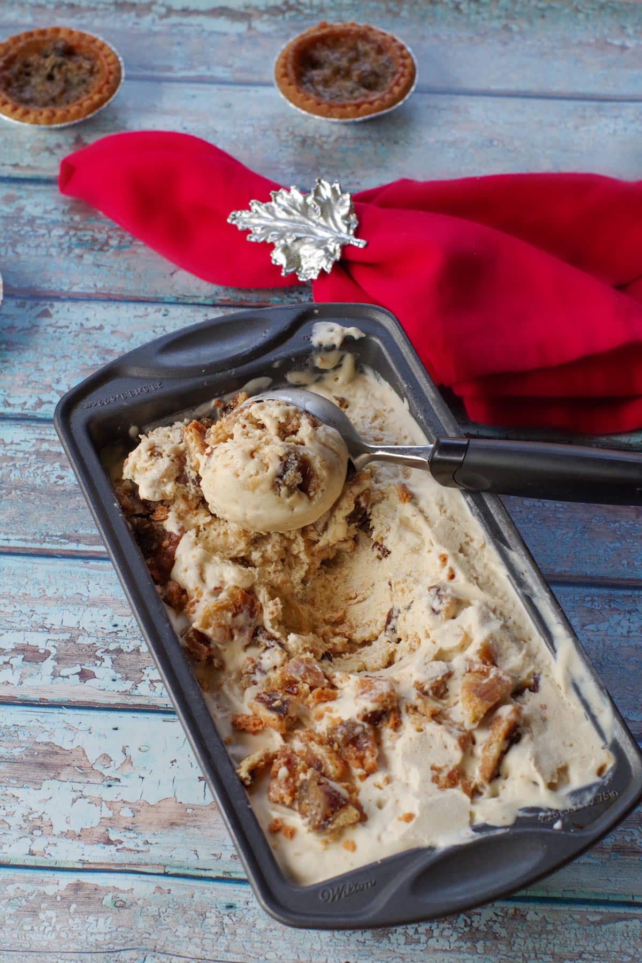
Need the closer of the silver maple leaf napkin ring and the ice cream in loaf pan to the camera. The ice cream in loaf pan
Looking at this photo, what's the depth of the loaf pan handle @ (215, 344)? ~57 cm
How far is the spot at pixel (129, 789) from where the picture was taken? ~54 cm
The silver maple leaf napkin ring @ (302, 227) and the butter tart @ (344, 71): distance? ~14 cm
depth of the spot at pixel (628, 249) ~66 cm
